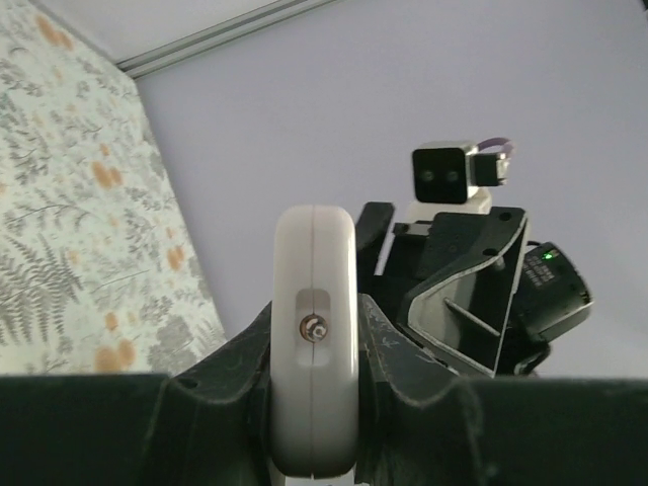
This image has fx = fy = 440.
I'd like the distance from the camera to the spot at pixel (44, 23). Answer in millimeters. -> approx. 577 millimeters
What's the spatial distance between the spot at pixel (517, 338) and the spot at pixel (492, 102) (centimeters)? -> approx. 60.9 centimeters
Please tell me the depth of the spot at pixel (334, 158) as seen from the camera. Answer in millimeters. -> approx. 836 millimeters
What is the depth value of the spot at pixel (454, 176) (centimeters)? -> approx. 30.1 centimeters
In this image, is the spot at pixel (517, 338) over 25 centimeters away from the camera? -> yes
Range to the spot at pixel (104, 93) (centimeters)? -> approx. 68.2 centimeters
